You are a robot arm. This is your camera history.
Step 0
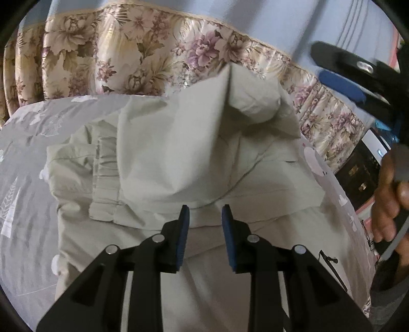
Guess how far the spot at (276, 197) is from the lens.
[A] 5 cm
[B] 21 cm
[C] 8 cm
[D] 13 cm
B
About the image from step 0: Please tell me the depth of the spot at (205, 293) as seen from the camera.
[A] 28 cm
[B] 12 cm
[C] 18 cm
B
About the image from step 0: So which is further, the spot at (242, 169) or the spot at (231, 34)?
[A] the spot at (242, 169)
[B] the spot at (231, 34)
B
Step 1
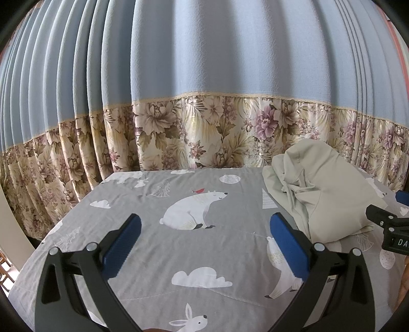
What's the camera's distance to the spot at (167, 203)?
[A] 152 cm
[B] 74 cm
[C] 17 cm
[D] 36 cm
D
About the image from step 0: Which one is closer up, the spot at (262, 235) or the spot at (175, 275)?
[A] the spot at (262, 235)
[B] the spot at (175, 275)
B
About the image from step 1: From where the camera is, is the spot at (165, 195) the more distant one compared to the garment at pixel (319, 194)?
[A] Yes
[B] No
A
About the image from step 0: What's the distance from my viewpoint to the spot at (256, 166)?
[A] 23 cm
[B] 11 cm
A
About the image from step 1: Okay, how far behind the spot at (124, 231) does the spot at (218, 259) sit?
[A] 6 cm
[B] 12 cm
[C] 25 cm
B
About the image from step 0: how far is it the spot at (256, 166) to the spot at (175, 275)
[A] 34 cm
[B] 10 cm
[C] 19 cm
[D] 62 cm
C
